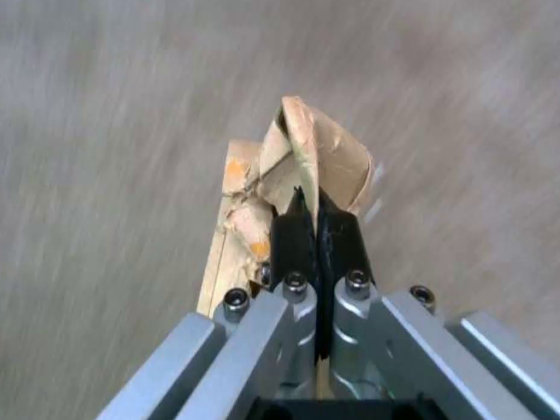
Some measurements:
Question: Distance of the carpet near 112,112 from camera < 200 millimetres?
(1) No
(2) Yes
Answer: 1

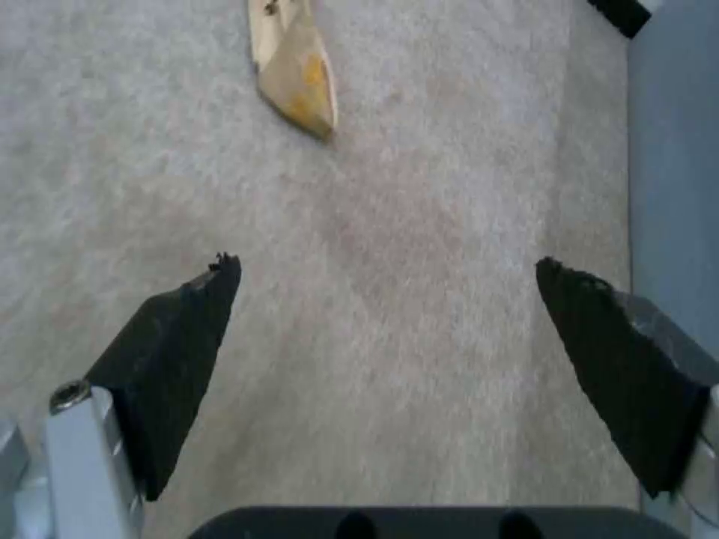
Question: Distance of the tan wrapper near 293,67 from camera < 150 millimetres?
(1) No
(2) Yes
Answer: 1

